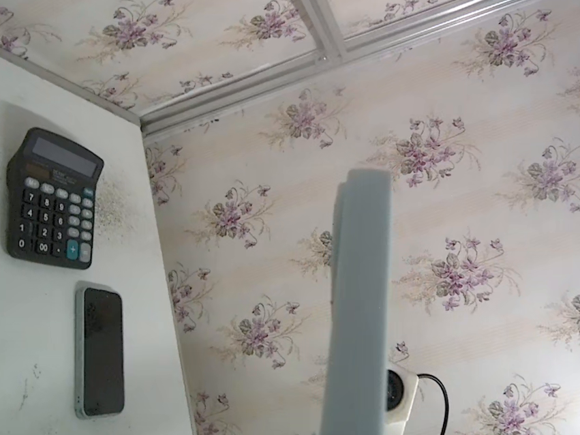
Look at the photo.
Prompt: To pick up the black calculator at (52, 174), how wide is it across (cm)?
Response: approx. 10.5 centimeters

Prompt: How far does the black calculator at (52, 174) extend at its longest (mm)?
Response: approx. 148 millimeters

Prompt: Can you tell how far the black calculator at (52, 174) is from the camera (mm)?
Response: approx. 565 millimeters

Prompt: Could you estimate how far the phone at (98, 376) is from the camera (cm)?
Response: approx. 57.1 centimeters

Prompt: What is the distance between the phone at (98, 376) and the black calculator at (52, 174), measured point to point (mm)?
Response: approx. 239 millimeters

